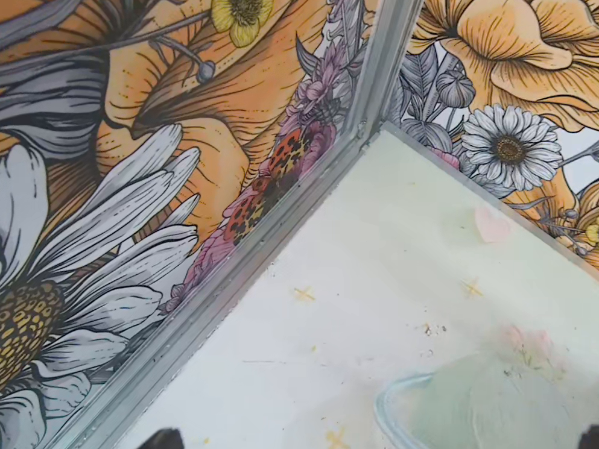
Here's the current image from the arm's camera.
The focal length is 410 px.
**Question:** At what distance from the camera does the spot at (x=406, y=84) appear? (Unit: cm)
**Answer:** 53.1 cm.

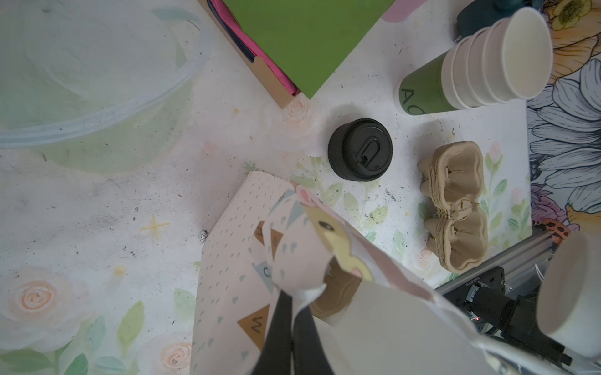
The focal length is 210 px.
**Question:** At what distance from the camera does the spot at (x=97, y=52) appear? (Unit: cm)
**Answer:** 24.3 cm.

